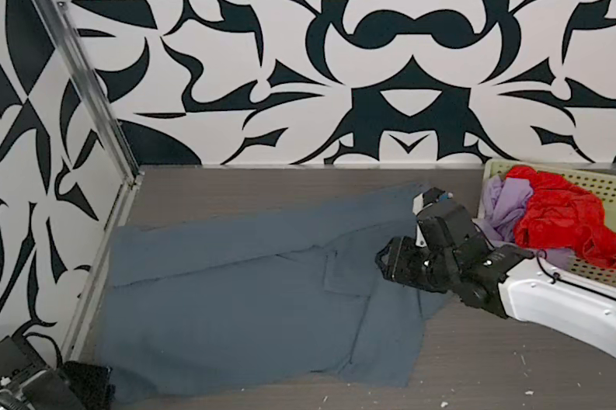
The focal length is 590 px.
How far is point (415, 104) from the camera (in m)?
1.167
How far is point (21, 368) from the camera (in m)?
0.718
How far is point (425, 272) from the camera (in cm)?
79.9
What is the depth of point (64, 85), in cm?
106.3
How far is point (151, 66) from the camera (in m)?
1.098
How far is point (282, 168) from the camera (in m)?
1.243
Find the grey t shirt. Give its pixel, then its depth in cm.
(298, 284), 105.1 cm
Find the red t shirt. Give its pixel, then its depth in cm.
(558, 215), 100.3 cm
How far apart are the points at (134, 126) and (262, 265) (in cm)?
41.8
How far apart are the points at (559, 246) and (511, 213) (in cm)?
12.0
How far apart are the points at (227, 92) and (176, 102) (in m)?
0.102
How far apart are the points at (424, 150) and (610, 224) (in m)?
0.400
